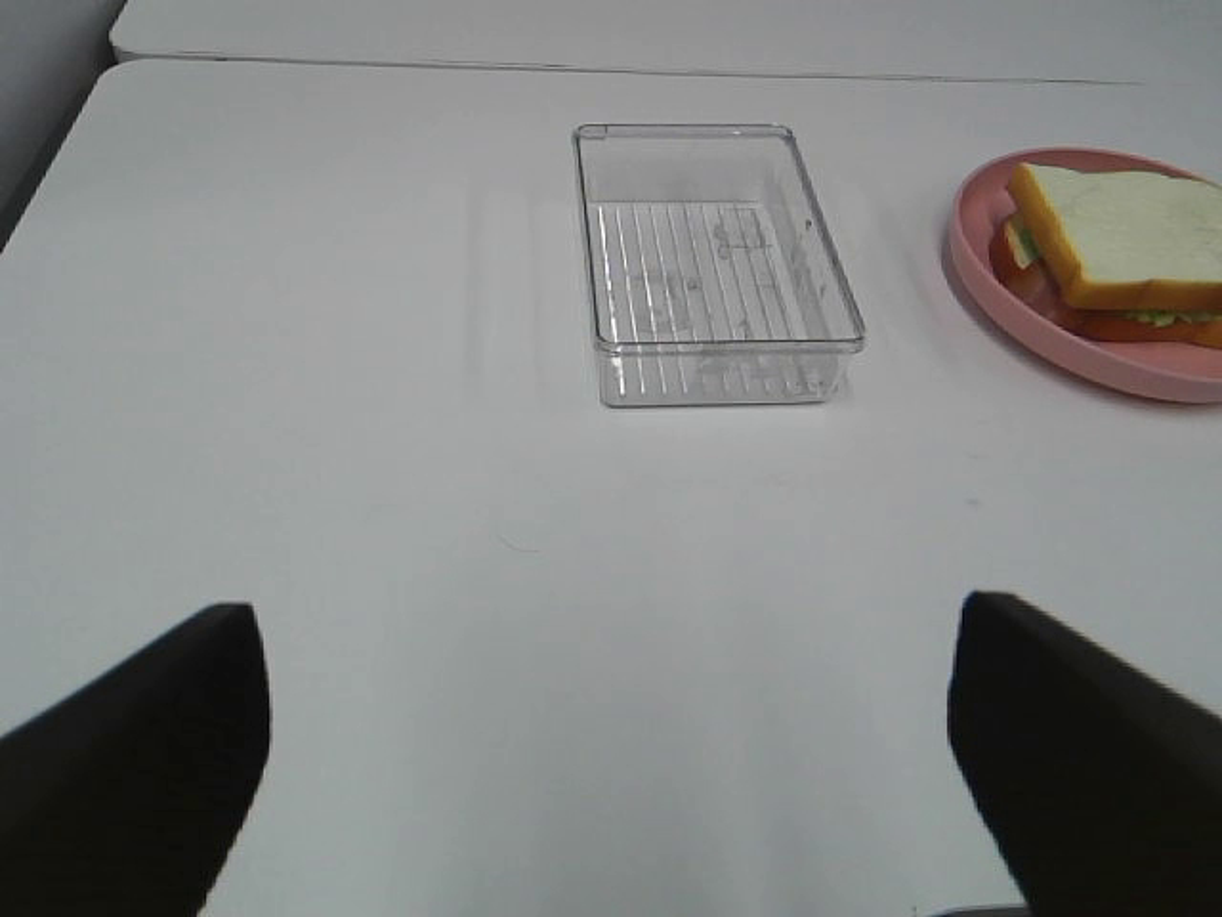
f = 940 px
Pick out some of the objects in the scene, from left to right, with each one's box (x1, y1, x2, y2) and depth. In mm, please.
1. pink plate: [949, 149, 1222, 403]; 485 mm
2. sandwich: [989, 162, 1222, 350]; 504 mm

